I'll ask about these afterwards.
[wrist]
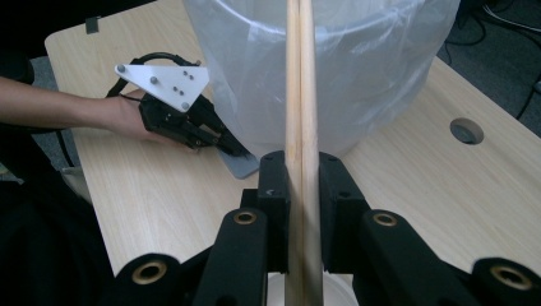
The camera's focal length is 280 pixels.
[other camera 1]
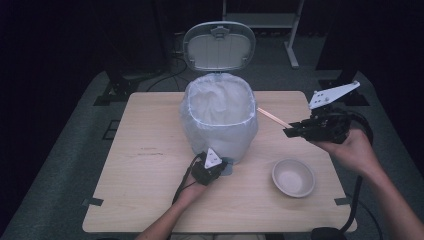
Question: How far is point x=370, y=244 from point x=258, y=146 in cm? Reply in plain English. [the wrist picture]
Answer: A straight line from point x=370, y=244 to point x=258, y=146 would be 21.1 cm long.

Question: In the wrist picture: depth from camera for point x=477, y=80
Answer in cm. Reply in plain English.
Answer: From where the picture was taken, point x=477, y=80 is about 137.9 cm away.

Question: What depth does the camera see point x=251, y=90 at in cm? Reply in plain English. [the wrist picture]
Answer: The distance from the camera to point x=251, y=90 comes out to 20.0 cm.

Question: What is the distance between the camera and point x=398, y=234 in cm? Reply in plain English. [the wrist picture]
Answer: The camera is separated from point x=398, y=234 by 6.1 cm.

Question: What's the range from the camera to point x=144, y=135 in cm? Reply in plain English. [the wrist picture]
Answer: Point x=144, y=135 is at a depth of 34.4 cm.

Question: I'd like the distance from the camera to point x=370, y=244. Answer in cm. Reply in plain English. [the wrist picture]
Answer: The camera sees point x=370, y=244 at a depth of 6.2 cm.

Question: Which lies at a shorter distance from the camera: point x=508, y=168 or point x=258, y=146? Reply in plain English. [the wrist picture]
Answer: Checking point x=508, y=168 against point x=258, y=146, the one with less depth is point x=258, y=146.

